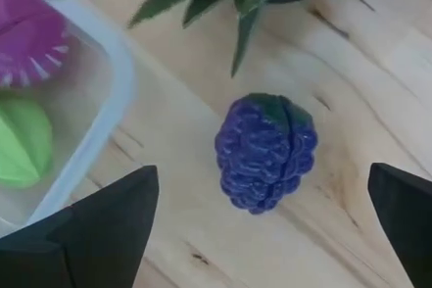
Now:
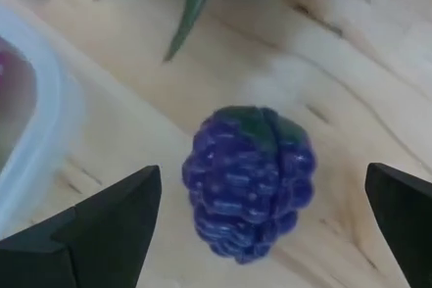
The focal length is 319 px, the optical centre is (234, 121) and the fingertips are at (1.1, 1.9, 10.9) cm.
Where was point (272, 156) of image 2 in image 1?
[285, 134]
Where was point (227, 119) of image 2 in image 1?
[253, 104]
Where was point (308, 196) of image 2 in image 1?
[309, 166]
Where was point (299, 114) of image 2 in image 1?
[307, 101]
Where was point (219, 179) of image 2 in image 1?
[244, 149]
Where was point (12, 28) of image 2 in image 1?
[96, 28]
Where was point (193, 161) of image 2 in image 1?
[224, 133]
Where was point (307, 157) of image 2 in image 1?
[311, 136]
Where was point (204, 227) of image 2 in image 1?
[229, 184]
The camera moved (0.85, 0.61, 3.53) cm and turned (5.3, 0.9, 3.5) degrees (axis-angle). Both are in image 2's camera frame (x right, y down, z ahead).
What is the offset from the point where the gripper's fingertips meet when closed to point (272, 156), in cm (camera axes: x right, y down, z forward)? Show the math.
Match in image 1: (285, 134)
Lens distortion: small
Without the rotation = (285, 134) rotated by (-5.3, -0.9, -3.5) degrees = (282, 161)
Disparity in x = 282 - 272 = 10 px
Pixels from centre = 282 - 234 = 48 px
Depth = (focal length * move right - pixels from centre * move ahead) / disparity = (319 * 0.85 - 48 * 3.53) / 10 = (271.15 - 169.44) / 10 = 101.71 / 10 = 10.2 cm
Right of the camera = (x - centre x) * depth / focal length = (272 - 234) * 10.2 / 319 = 1.2 cm
Down from the camera = (y - centre y) * depth / focal length = (156 - 121) * 10.2 / 319 = 1.1 cm
From the fingertips = (right, down, depth) - fingertips = (1.2, 1.1, 10.2) - (1.1, 1.9, 10.9) = (0.1, -0.8, -0.7) cm
If I closed now, would that point be between the fingertips? yes
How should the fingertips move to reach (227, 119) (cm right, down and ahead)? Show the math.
Match in image 1: (253, 104)
Lens distortion: small
Without the rotation = (253, 104) rotated by (-5.3, -0.9, -3.5) degrees = (248, 133)
Disparity in x = 248 - 227 = 21 px
Pixels from centre = 248 - 234 = 14 px
Depth = (focal length * move right - pixels from centre * move ahead) / disparity = (319 * 0.85 - 14 * 3.53) / 21 = (271.15 - 49.42) / 21 = 221.73 / 21 = 10.6 cm
Right of the camera = (x - centre x) * depth / focal length = (227 - 234) * 10.6 / 319 = -0.2 cm
Down from the camera = (y - centre y) * depth / focal length = (119 - 121) * 10.6 / 319 = -0.1 cm
From the fingertips = (right, down, depth) - fingertips = (-0.2, -0.1, 10.6) - (1.1, 1.9, 10.9) = (-1.3, -2.0, -0.3) cm
If I closed now, would that point be between the fingertips? no
